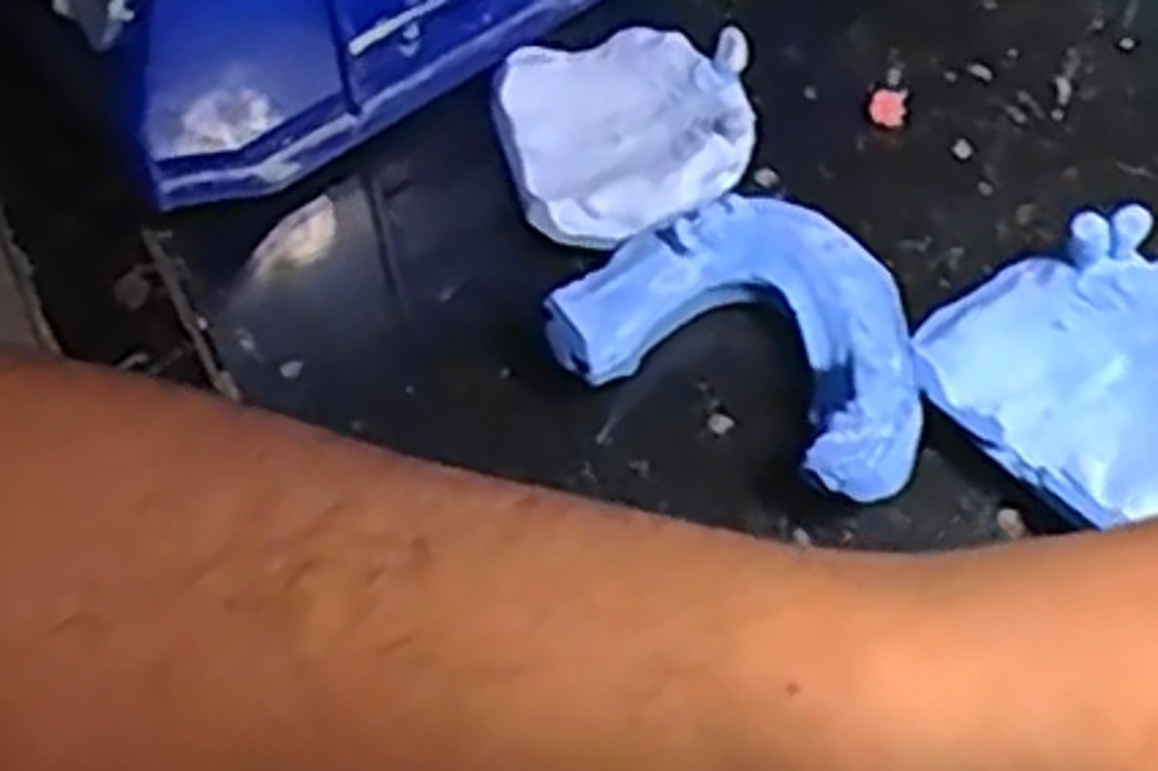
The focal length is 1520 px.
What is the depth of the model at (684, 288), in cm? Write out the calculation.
Edges: (551, 294), (917, 458)
Physical size ~ 8.6 cm
Size in pixels = sqrt((917 - 551)**2 + (458 - 294)**2) = 401 px
Depth = focal length * physical size / size in pixels = 1520 * 8.6 / 401 = 32.6 cm
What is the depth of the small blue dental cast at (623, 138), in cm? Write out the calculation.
Edges: (496, 135), (756, 135)
Physical size ~ 6.2 cm
Size in pixels = 756 - 496 = 260 px
Depth = focal length * physical size / size in pixels = 1520 * 6.2 / 260 = 36.2 cm
